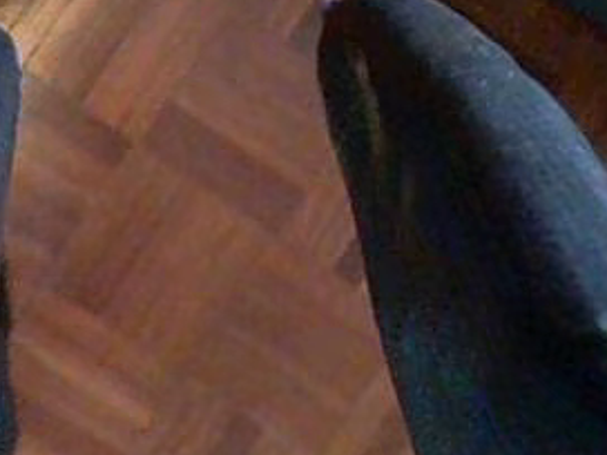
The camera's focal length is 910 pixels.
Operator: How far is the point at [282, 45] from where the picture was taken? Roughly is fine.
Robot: 25 inches
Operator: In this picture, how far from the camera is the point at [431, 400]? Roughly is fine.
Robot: 3 inches
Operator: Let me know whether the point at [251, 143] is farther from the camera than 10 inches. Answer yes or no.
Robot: yes
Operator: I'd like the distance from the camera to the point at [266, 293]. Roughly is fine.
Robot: 26 inches
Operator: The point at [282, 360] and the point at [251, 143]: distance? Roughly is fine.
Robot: 6 inches
